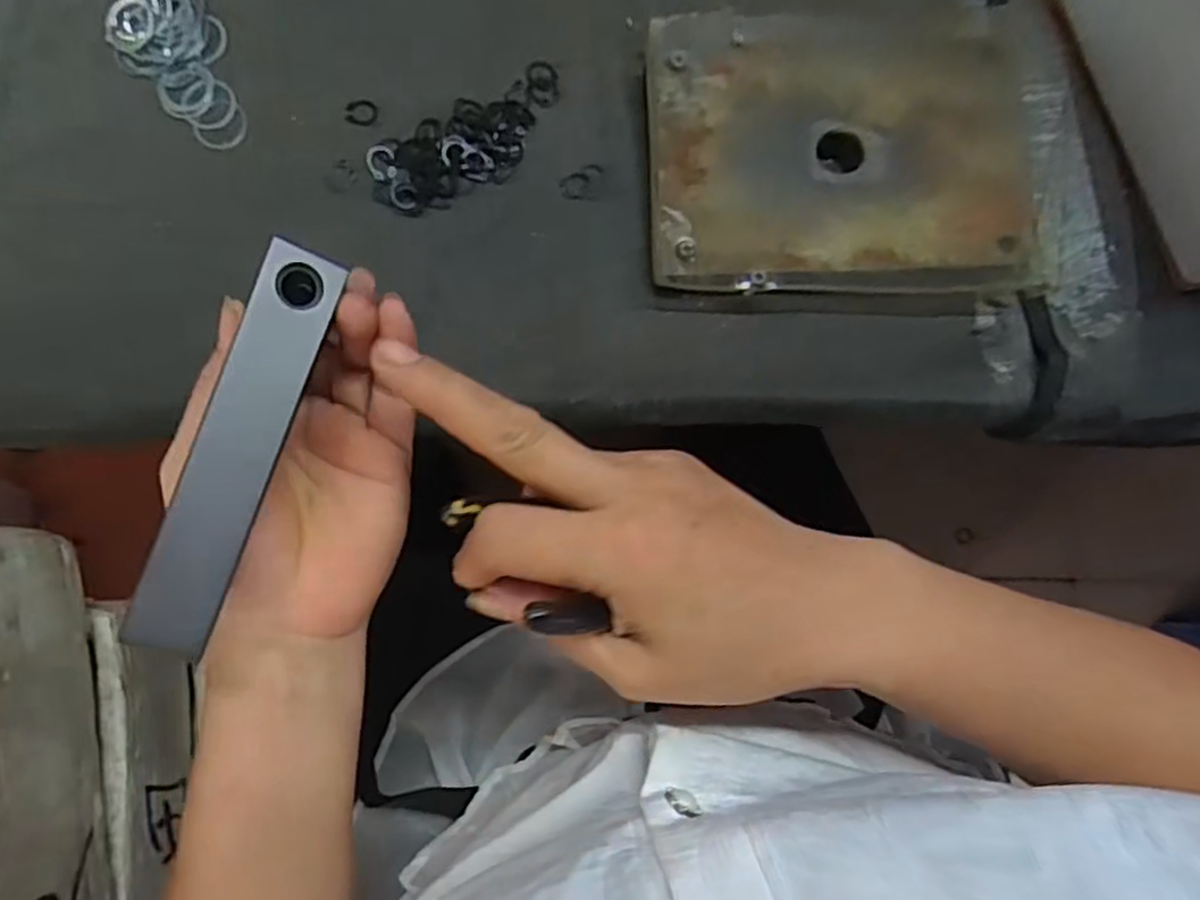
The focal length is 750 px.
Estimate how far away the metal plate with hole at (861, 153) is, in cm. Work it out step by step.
Edge pixels: (649, 153), (1029, 153)
Actual size ≈ 16.0 cm
Size in the image = 1029 - 649 = 380 px
Distance from the camera = focal length * actual size / size in the image = 750 * 16.0 / 380 = 31.6 cm
